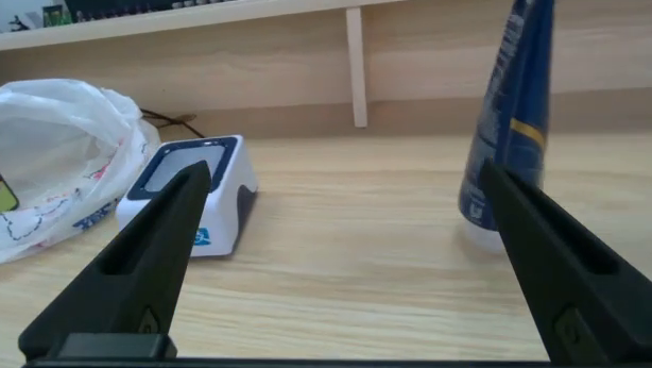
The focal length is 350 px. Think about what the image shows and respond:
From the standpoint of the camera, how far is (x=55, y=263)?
13.44 inches

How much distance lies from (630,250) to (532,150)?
14.5 centimetres

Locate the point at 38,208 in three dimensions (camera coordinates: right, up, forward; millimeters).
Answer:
(-306, -26, 360)

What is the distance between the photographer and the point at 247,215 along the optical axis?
0.37 m

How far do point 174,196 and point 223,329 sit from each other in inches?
7.61

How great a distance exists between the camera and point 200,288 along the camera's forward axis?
11.56 inches

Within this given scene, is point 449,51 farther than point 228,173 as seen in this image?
Yes

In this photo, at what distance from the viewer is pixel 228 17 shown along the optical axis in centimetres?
46.5

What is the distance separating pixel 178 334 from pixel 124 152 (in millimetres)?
268

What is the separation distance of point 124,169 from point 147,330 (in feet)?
1.31

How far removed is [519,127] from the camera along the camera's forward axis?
0.20 meters

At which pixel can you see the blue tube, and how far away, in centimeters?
(510, 120), 20.3 centimeters

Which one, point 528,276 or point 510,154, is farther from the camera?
point 510,154

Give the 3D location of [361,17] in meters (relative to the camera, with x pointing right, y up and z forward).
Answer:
(0.043, 0.207, 0.432)

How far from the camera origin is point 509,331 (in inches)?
9.00

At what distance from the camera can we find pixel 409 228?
0.32 meters

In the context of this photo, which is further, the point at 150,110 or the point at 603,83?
the point at 150,110

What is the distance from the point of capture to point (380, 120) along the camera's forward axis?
0.52m
